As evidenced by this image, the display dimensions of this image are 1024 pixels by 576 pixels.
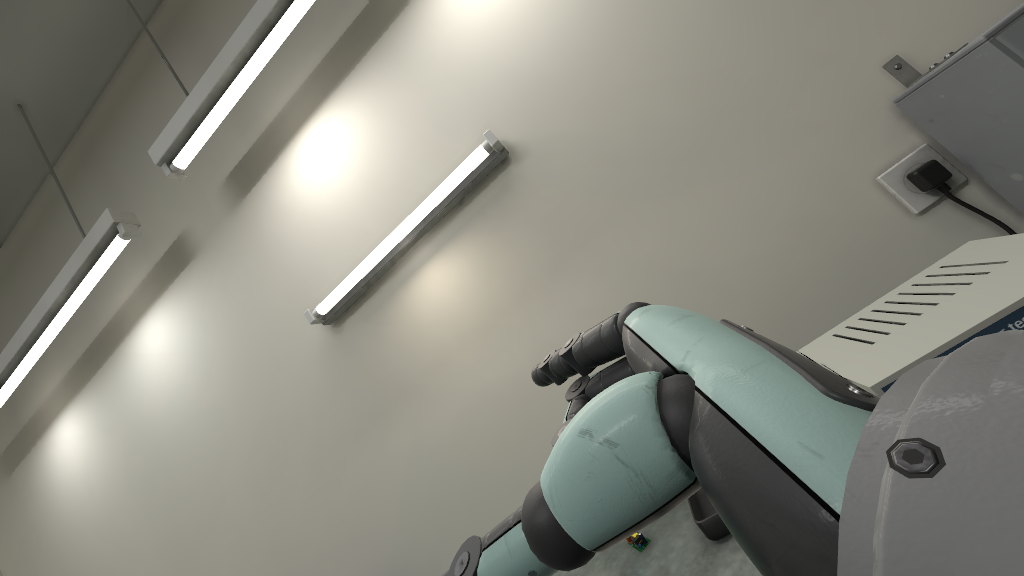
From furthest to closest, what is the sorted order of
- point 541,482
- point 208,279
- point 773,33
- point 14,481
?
point 14,481, point 208,279, point 773,33, point 541,482

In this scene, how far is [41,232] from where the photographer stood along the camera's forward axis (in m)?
1.364

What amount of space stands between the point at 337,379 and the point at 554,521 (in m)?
1.013

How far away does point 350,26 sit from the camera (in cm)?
95.2

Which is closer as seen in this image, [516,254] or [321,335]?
[516,254]

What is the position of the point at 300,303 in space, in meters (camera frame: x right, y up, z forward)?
(-0.579, -0.042, 0.994)

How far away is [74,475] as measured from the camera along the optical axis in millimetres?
1291

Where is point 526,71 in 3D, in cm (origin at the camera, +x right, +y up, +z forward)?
(3.2, 48.3, 81.0)

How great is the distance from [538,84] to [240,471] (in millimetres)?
1322

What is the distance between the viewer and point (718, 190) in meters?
0.695

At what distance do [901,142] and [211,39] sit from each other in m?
1.724

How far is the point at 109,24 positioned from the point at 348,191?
103.4cm

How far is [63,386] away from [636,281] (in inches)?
78.67

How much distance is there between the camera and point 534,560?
8.1 centimetres

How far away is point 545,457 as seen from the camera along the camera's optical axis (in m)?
0.790

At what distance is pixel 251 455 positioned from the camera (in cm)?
104.3

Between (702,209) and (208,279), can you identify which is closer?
(702,209)

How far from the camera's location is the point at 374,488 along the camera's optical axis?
91.9 cm

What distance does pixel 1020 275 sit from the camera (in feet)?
1.085

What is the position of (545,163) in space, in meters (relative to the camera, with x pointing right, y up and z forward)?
(0.073, 0.273, 0.795)

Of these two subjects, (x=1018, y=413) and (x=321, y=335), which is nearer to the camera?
(x=1018, y=413)

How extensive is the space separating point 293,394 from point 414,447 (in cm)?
39.2

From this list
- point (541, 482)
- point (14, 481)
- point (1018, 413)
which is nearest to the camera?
point (1018, 413)
